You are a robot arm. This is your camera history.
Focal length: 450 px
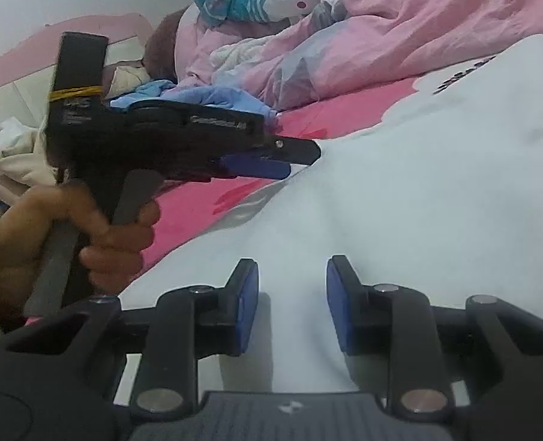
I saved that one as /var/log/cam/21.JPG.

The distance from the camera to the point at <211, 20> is 45.6 in.
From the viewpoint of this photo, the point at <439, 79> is 19.7 in away.
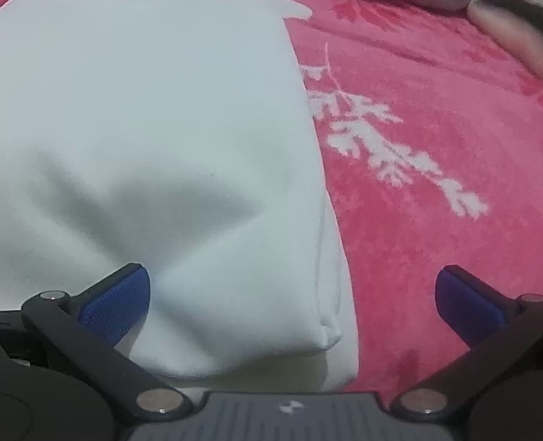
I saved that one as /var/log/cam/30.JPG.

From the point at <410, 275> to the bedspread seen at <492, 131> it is 7.8 in.
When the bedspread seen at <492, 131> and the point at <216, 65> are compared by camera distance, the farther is the bedspread seen at <492, 131>.
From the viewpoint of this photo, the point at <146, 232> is 5.8 in away.
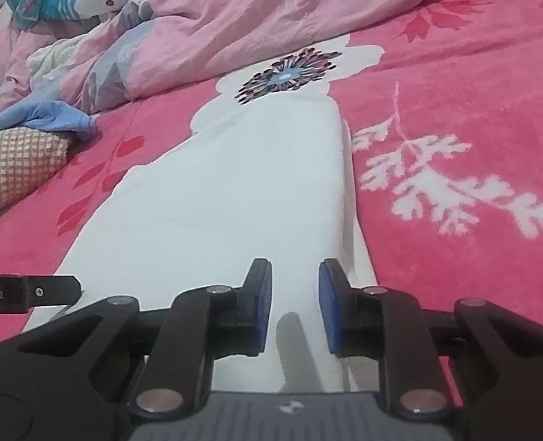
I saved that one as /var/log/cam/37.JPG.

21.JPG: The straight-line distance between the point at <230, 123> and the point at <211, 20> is 40.1 in.
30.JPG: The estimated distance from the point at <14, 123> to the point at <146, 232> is 2.9 in.
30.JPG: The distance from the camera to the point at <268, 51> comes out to 9.8 in.
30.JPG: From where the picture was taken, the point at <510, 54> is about 21.5 in away.
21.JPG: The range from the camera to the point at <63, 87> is 9.7 in.
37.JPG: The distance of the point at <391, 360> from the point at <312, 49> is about 21.7 in.
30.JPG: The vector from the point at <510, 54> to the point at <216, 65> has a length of 20.4 in.
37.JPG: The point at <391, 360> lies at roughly 2.8 in from the camera.
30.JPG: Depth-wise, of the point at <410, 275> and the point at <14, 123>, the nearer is the point at <14, 123>.
